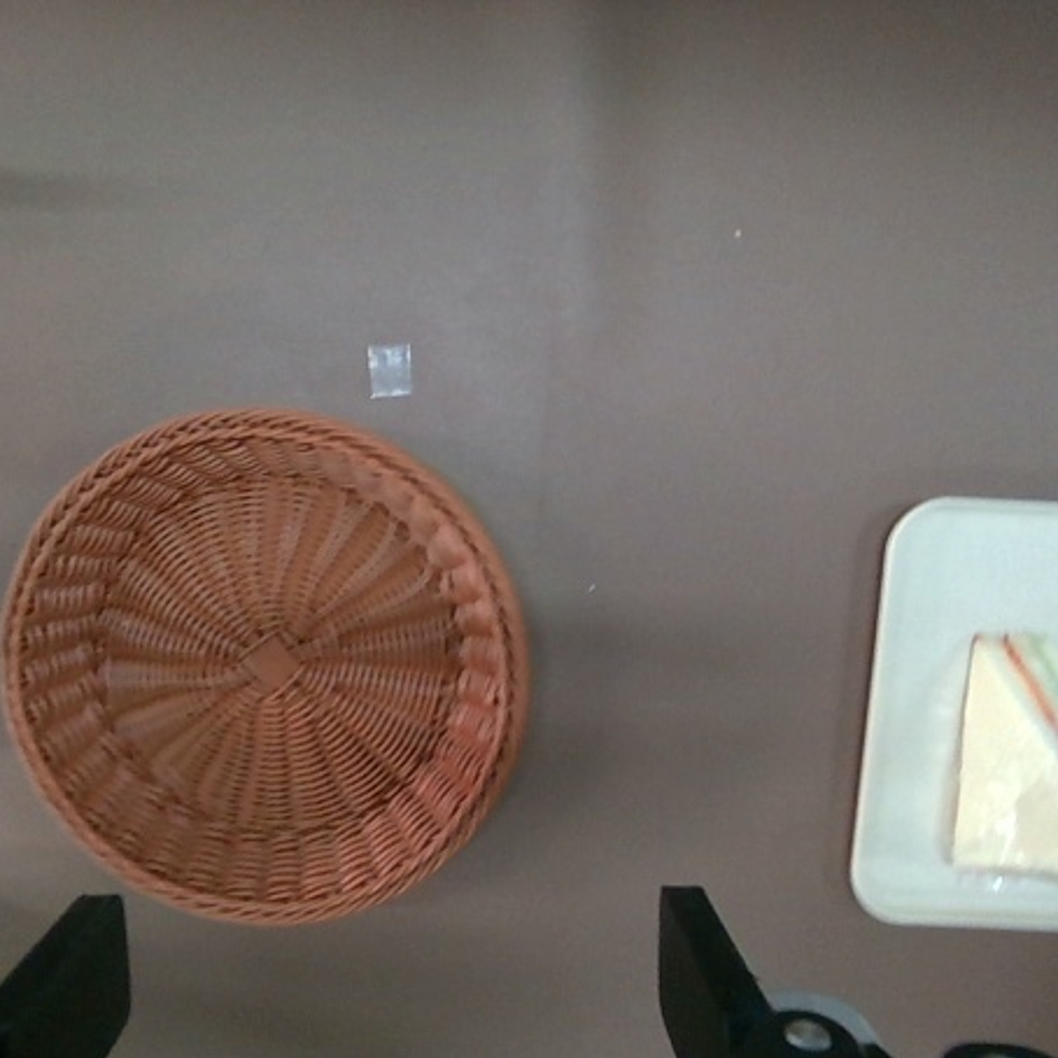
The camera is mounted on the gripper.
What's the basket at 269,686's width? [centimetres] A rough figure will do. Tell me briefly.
Measured across, the basket at 269,686 comes to 29 centimetres.
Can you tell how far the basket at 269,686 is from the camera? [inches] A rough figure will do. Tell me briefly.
Looking through the camera, the basket at 269,686 is about 21 inches away.
